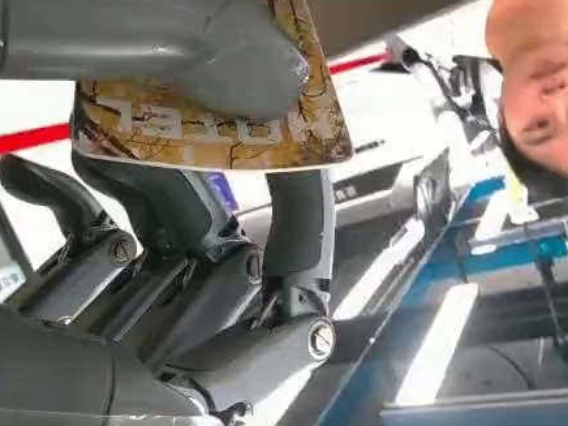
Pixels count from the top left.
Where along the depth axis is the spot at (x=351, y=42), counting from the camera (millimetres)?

329

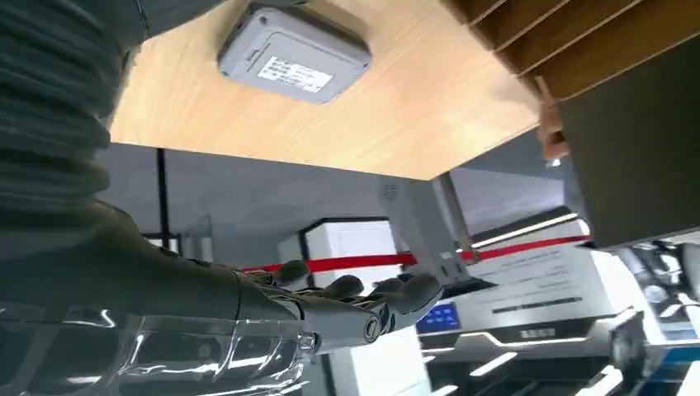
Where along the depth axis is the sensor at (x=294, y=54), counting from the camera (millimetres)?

293

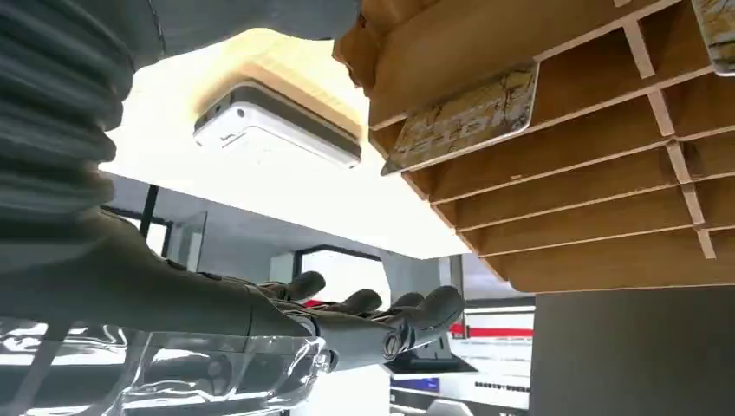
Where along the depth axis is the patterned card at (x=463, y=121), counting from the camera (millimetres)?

123

